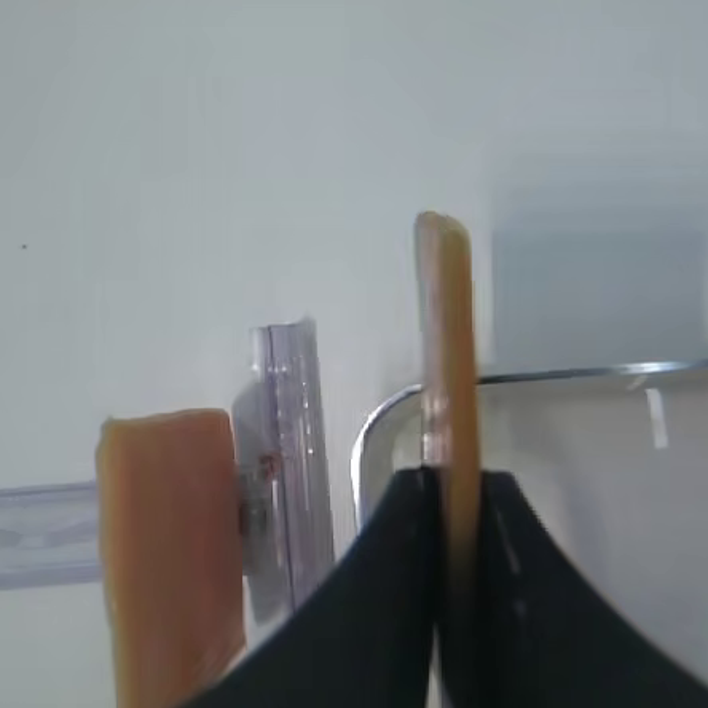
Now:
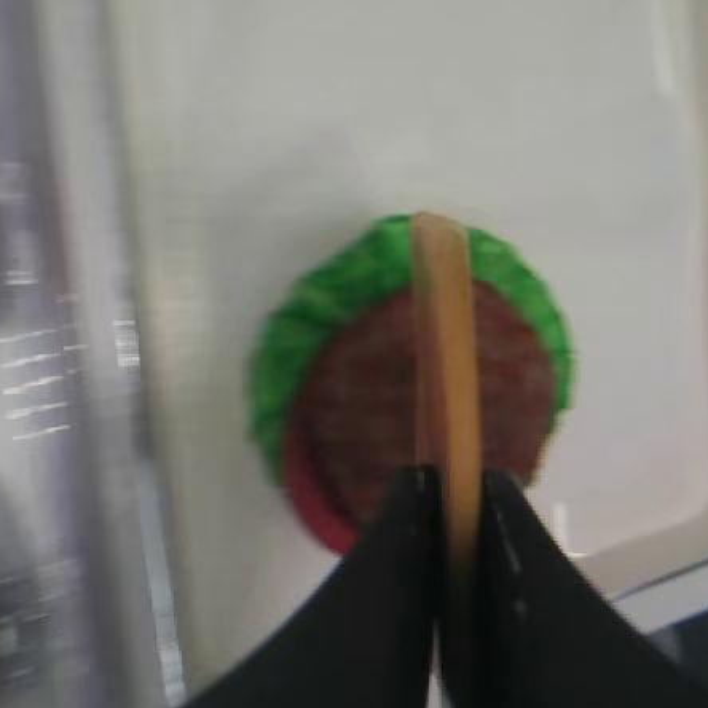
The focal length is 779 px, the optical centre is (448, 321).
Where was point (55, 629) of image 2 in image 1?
out of view
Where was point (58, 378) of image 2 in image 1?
out of view
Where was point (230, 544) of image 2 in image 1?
out of view
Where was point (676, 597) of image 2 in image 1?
out of view
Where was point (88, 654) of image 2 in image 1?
out of view
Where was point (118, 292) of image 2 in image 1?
out of view
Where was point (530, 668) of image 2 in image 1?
on the gripper
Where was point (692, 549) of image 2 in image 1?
out of view
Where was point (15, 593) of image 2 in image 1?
out of view
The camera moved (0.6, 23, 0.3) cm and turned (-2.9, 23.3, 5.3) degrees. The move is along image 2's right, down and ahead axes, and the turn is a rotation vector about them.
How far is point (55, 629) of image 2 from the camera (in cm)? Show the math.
Same point in image 1: out of view, so can't triangulate
Depth by eye ≈ 25.6 cm
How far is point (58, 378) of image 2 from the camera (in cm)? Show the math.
Same point in image 1: out of view, so can't triangulate
Depth by eye ≈ 25.5 cm
